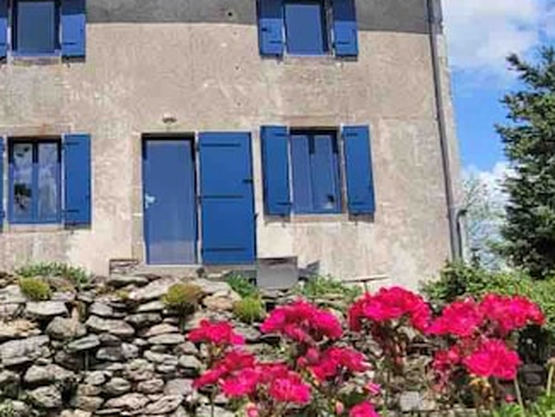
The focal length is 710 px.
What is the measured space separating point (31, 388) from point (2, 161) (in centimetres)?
556

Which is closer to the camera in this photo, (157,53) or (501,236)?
(157,53)

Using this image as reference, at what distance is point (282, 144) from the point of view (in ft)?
41.6

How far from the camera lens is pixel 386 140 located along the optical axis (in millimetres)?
13323

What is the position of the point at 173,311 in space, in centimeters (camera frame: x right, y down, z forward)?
(-127, 115, 791)

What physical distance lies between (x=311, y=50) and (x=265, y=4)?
3.96ft

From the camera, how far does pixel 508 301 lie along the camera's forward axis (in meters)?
3.78

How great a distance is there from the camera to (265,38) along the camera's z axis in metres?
13.1

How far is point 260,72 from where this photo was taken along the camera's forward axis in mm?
12980

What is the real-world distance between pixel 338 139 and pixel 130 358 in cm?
670

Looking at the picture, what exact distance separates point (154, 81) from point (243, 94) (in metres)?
1.62

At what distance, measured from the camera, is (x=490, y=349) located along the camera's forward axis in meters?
3.57

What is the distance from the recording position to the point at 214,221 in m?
12.2

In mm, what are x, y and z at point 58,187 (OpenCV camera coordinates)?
(-3899, -386, 11759)

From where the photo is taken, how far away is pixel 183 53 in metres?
12.6

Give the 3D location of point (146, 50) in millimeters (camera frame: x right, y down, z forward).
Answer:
(-2496, -2864, 12436)

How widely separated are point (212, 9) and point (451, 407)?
34.6 feet

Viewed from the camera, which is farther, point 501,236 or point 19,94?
point 501,236

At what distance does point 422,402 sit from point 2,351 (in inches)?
186

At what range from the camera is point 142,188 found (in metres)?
12.1
